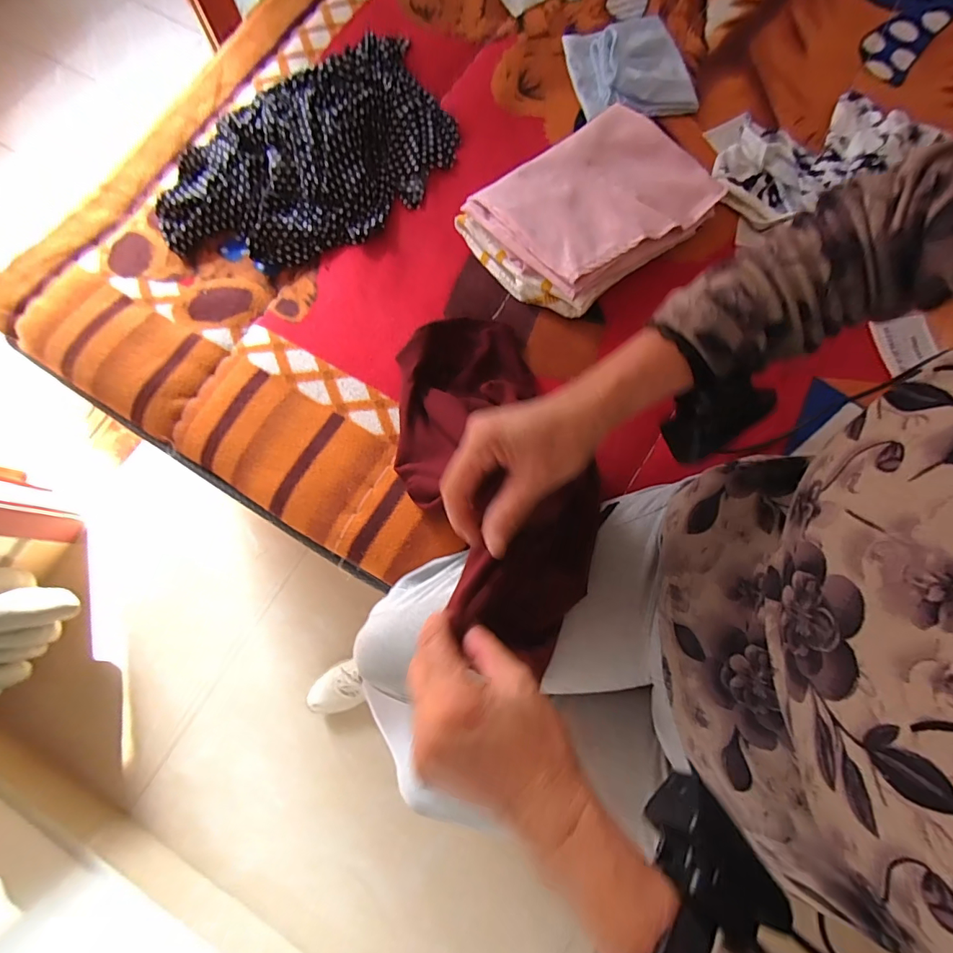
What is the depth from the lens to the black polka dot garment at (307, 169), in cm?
55.3
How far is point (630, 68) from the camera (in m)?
0.59
